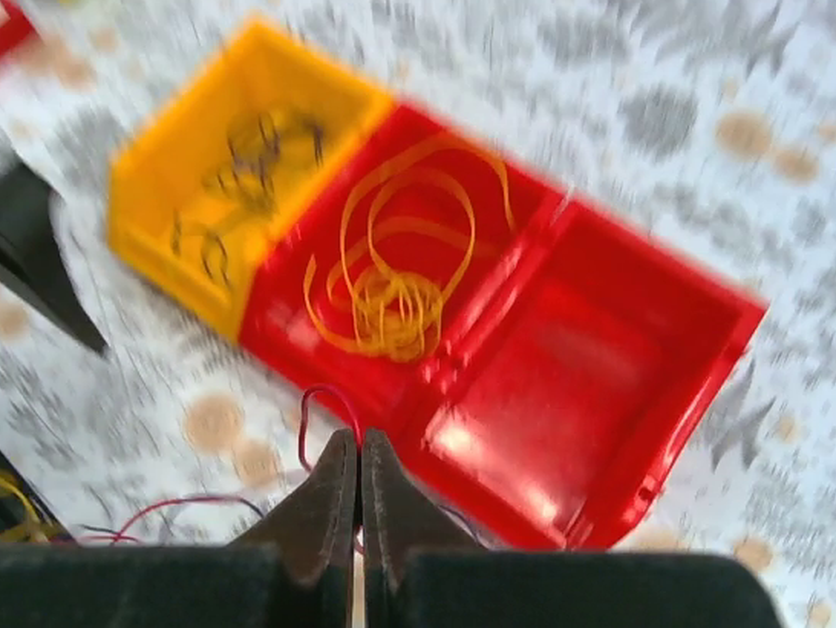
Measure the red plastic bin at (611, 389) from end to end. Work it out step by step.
Physical size ≈ 17.9 cm
Edge pixels: (491, 528), (658, 248)
Size in pixels = sqrt((658 - 491)^2 + (528 - 248)^2) = 326 px
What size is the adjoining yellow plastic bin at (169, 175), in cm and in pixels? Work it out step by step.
Physical size ≈ 18.1 cm
Edge pixels: (153, 281), (308, 50)
Size in pixels = sqrt((308 - 153)^2 + (281 - 50)^2) = 278 px
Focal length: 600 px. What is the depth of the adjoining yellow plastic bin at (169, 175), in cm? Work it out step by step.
Depth = focal length * physical size / size in pixels = 600 * 18.1 / 278 = 39.1 cm
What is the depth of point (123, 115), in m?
0.480
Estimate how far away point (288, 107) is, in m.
0.432
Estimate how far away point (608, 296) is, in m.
0.380
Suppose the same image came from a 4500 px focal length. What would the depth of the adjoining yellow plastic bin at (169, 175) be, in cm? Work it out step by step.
Depth = focal length * physical size / size in pixels = 4500 * 18.1 / 278 = 293.0 cm
